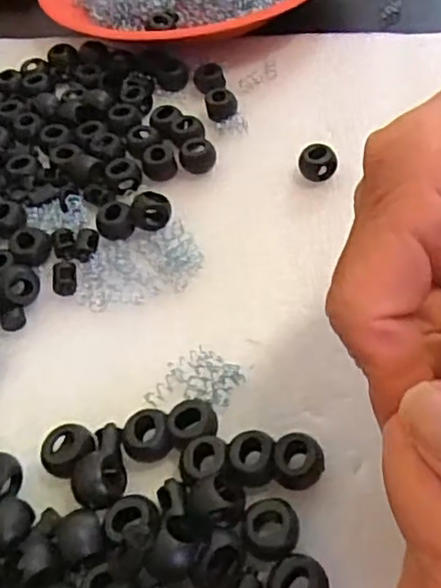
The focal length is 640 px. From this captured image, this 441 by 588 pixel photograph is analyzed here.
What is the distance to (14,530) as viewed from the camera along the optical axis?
8.47 inches

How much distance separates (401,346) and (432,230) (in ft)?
0.097

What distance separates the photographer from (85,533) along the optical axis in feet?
0.686

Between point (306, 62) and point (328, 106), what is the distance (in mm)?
41

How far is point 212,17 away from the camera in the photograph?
0.378 metres

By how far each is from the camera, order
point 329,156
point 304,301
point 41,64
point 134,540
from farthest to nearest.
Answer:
1. point 41,64
2. point 329,156
3. point 304,301
4. point 134,540

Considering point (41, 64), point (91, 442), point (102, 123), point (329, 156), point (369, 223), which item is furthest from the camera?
point (41, 64)

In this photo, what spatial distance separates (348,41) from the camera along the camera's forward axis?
13.85 inches

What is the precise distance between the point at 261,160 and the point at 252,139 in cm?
1.7

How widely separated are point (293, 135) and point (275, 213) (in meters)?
0.052

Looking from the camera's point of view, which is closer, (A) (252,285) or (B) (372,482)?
(B) (372,482)

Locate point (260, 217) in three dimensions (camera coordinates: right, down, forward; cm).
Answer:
(1.8, -3.5, 28.9)

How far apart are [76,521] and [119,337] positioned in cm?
7.3

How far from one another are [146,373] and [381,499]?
95mm

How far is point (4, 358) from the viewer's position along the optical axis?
0.881ft

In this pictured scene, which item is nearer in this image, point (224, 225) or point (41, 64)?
point (224, 225)

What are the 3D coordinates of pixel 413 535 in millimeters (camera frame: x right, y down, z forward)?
(42, 52, 139)

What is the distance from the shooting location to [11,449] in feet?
0.797

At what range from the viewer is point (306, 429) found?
22.9 centimetres

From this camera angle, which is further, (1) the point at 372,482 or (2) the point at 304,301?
(2) the point at 304,301

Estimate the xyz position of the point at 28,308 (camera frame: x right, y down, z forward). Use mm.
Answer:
(-80, 5, 278)

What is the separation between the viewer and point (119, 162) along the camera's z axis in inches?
12.00

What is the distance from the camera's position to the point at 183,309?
0.864 feet
